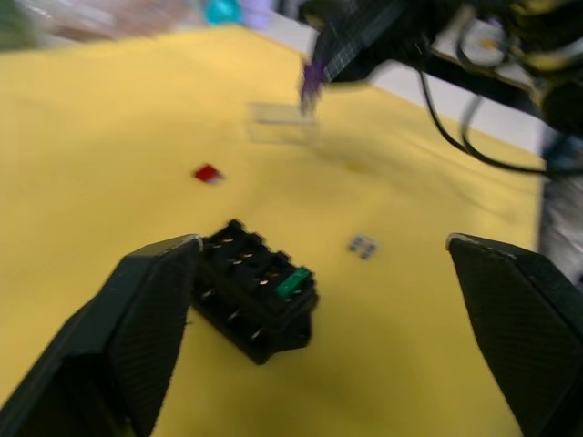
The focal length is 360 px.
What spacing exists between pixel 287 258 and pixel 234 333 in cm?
4.7

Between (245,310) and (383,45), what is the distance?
13.3 centimetres

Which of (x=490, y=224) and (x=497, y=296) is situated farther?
(x=490, y=224)

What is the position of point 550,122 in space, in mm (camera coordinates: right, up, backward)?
(238, 86, -324)

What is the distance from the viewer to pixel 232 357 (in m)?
0.173

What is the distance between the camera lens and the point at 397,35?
0.156 metres

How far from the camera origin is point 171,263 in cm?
8.0

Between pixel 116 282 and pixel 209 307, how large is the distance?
0.115 meters

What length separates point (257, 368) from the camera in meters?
0.171

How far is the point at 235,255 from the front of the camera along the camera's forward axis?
0.184 meters

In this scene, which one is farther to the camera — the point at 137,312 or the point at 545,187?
the point at 545,187

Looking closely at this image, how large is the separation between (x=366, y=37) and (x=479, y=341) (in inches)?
4.66

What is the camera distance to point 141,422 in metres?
0.065

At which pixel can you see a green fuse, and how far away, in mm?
(291, 283), 172 mm

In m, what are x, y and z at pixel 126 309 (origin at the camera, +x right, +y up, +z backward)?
(-0.029, -0.016, -0.061)

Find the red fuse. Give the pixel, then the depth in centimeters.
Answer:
(208,174), 27.6 centimeters

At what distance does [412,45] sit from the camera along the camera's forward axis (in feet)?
0.590

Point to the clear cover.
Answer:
[281,124]

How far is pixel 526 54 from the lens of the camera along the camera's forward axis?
0.291 metres

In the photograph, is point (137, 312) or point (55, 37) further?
point (55, 37)
